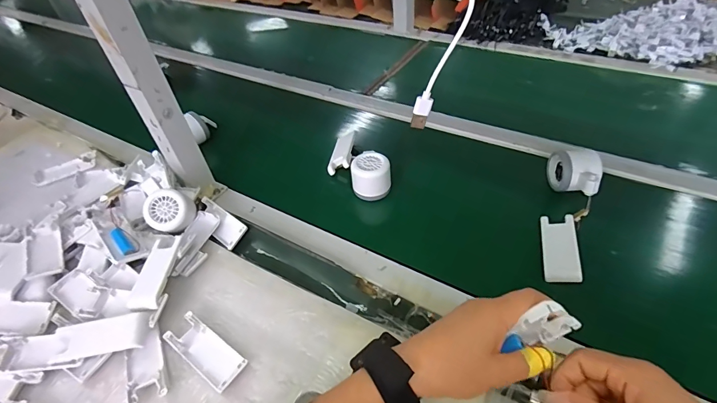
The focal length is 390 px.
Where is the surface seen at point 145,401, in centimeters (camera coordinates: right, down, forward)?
(-21.7, 20.3, 39.5)

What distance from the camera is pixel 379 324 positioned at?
44.3cm

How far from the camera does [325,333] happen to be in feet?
1.412

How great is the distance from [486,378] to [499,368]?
1.2cm

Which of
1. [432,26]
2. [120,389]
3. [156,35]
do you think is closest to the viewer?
[120,389]

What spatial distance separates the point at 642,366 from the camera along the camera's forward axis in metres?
0.267

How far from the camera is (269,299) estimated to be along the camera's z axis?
1.543 feet

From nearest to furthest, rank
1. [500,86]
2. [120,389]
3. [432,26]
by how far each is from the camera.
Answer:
1. [120,389]
2. [500,86]
3. [432,26]

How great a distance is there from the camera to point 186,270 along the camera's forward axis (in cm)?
50.3

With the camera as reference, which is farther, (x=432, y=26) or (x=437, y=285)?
(x=432, y=26)

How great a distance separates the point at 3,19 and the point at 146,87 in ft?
6.201

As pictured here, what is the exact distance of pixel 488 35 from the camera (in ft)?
3.087

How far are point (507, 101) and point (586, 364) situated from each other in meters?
0.715

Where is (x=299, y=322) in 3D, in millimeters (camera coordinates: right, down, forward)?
(-68, 139, 444)

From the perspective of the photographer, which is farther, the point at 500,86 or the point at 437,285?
the point at 500,86

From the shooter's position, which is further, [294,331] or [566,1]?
[566,1]

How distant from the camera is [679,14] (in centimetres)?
80.9

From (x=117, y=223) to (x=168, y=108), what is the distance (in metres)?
0.171

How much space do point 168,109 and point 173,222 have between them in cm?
15.7

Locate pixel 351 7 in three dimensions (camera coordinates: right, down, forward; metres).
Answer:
(-0.021, -0.580, 1.156)

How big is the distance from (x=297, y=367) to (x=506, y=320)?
22.7 centimetres

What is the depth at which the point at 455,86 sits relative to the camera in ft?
3.118

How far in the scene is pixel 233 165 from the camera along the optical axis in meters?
0.705
